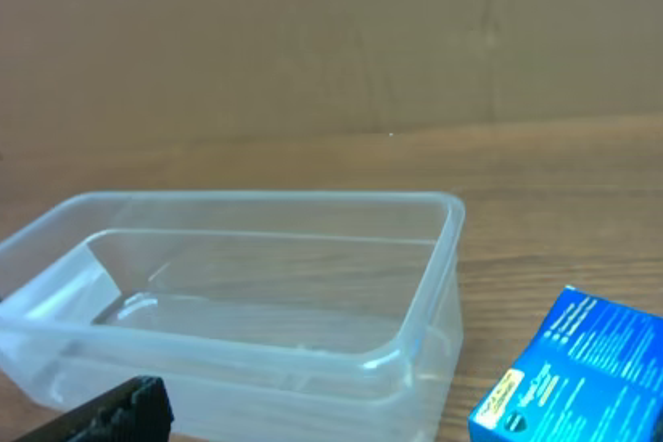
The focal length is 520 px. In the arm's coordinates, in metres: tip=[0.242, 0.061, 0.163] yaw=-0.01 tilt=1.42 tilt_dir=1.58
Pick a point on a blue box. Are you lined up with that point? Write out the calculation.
Blue box: at (564, 423)
Going straight down, the gripper lands: below the image
Error right in the image: about 0.048 m
Error up in the image: about 0.090 m
Image right, in the arm's axes = (cos(yaw), sin(yaw)) = (cos(-0.01), sin(-0.01)) = (1.000, -0.010)
Image up, in the arm's axes = (-sin(yaw), cos(yaw)) = (0.010, 1.000)
Move = error right * image right + error up * image up = 0.048 * (1.000, -0.010) + 0.090 * (0.010, 1.000) = (0.049, 0.090) m
Goal = tip + move = (0.242, 0.061) + (0.049, 0.090) = (0.291, 0.151) m
Length of the move = sqrt(0.049^2 + 0.090^2) = 0.102 m
Lined up (within 0.02 m)? 0.102 >= 0.02, so no
